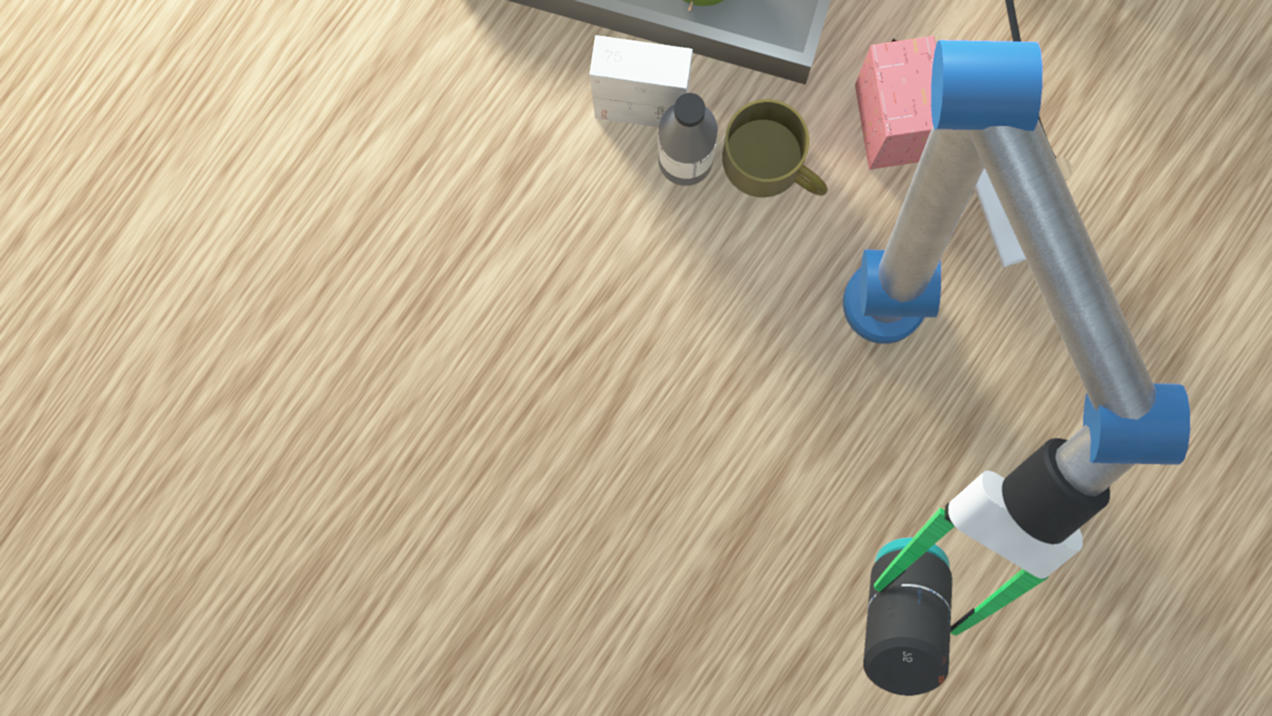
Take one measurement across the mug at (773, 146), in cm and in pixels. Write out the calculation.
True size ~ 10.0 cm
Opposite edges: (772, 99), (775, 194)
Apparent size = sqrt((775 - 772)**2 + (194 - 99)**2) = 95 px
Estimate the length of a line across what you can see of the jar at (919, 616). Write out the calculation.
True size ~ 7.5 cm
Opposite edges: (867, 615), (950, 618)
Apparent size = sqrt((950 - 867)**2 + (618 - 615)**2) = 83 px
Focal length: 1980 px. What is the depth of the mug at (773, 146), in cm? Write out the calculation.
Depth = focal length * true size / apparent size = 1980 * 10.0 / 95 = 208.4 cm
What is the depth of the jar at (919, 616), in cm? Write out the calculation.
Depth = focal length * true size / apparent size = 1980 * 7.5 / 83 = 178.9 cm
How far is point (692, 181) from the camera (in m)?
2.114
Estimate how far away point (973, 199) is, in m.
2.130
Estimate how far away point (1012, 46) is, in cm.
146.1
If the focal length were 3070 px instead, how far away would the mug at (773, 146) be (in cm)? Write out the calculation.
Depth = focal length * true size / apparent size = 3070 * 10.0 / 95 = 323.2 cm
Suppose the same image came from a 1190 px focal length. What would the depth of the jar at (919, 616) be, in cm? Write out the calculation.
Depth = focal length * true size / apparent size = 1190 * 7.5 / 83 = 107.5 cm
